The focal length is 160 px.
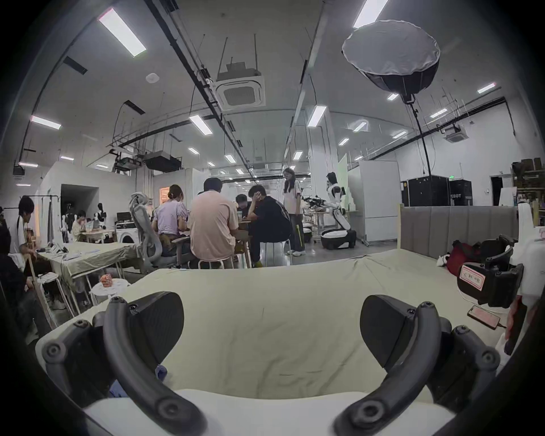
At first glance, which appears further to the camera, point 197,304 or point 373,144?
point 373,144

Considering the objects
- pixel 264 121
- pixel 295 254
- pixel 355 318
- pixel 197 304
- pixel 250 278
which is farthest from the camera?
pixel 264 121

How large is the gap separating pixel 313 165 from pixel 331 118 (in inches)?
102.36

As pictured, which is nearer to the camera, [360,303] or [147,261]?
[360,303]

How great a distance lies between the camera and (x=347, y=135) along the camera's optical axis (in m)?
6.694

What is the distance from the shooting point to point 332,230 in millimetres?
3224

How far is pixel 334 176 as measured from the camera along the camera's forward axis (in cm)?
310.0

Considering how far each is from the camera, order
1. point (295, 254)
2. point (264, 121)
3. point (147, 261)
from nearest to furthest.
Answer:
1. point (147, 261)
2. point (295, 254)
3. point (264, 121)

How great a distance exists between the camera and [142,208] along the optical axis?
1.237 metres

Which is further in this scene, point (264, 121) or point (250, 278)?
point (264, 121)

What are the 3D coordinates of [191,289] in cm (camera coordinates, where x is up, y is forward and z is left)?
(-38.9, 75.8, 44.7)

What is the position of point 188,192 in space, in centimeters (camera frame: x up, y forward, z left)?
(111.4, 614.0, 352.8)

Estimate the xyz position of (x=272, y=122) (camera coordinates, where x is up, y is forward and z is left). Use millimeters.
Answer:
(4268, 6397, 9)

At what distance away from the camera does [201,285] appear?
82.1cm

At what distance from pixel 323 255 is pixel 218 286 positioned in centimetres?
229.1

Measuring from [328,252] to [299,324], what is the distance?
2.629 meters

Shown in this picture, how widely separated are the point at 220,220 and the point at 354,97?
21.070ft

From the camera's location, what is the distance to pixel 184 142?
21.945 feet

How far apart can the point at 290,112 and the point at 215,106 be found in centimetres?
336.7

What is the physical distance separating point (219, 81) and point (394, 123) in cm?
807.3

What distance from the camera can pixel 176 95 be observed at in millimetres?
3415

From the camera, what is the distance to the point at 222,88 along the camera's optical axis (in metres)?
2.373

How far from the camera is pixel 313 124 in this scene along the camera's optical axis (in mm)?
4338
